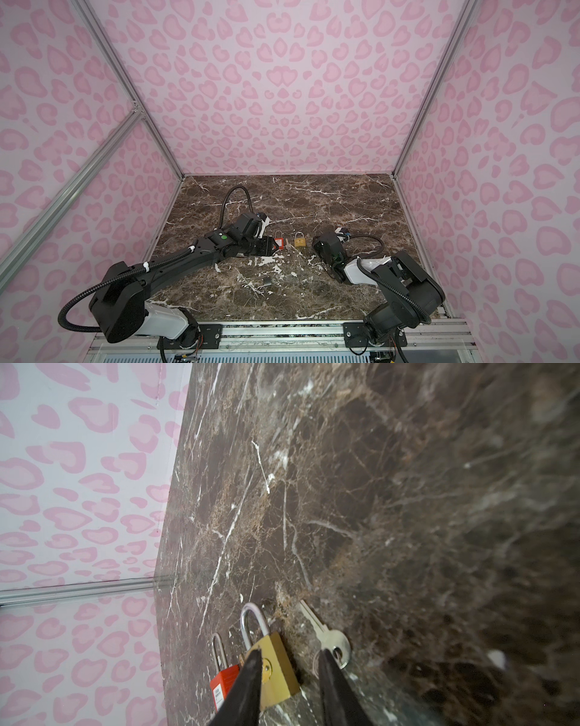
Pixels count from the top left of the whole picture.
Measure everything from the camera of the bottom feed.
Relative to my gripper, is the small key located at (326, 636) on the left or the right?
Right.
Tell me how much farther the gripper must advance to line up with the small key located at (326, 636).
24 millimeters.
